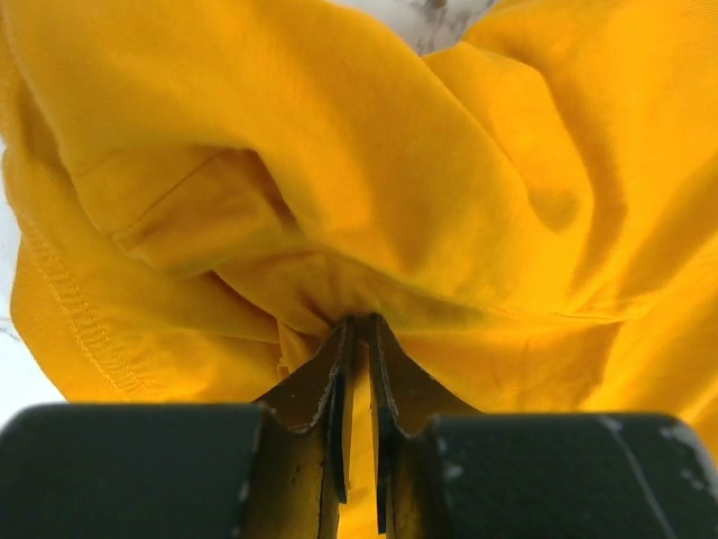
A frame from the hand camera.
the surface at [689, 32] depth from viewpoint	13.0 centimeters
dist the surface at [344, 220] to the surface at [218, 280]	4.5 centimeters
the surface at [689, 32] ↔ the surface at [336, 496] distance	16.6 centimeters
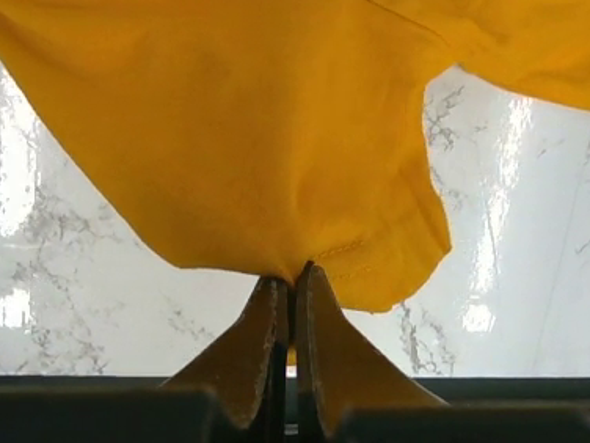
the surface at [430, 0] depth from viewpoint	25.8 centimeters
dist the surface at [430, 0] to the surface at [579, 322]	19.9 centimeters
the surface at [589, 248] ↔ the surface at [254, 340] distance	28.2 centimeters
